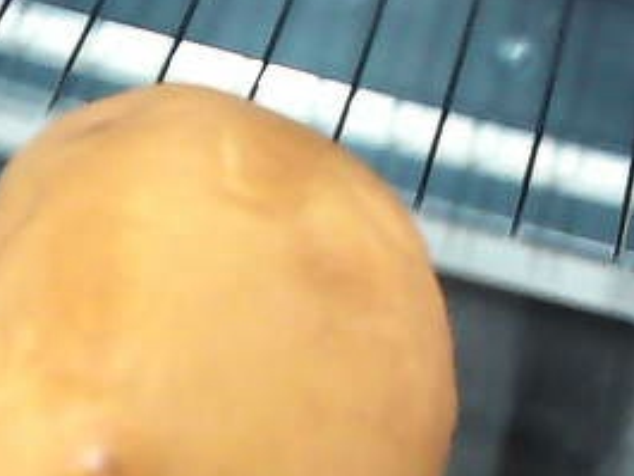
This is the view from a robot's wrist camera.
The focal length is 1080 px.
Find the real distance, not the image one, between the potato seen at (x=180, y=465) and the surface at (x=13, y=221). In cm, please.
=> 3.4
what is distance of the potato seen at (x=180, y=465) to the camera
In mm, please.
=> 88
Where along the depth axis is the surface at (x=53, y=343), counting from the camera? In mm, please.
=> 92
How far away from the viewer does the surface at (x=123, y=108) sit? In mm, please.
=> 114
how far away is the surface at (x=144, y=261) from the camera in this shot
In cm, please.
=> 9.5
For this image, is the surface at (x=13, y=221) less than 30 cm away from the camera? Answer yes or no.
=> yes
